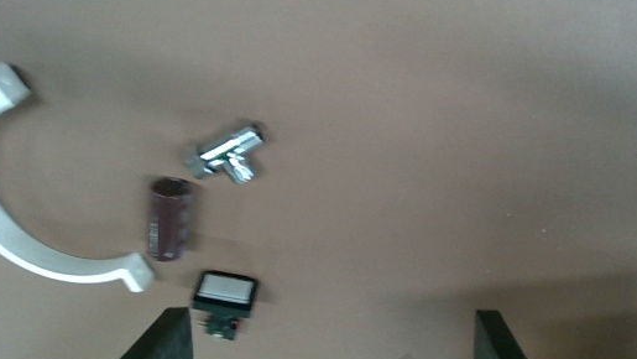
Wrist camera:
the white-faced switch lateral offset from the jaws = left 10.3 cm
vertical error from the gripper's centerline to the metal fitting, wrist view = up 4.8 cm
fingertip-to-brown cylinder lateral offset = left 13.6 cm
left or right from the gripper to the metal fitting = left
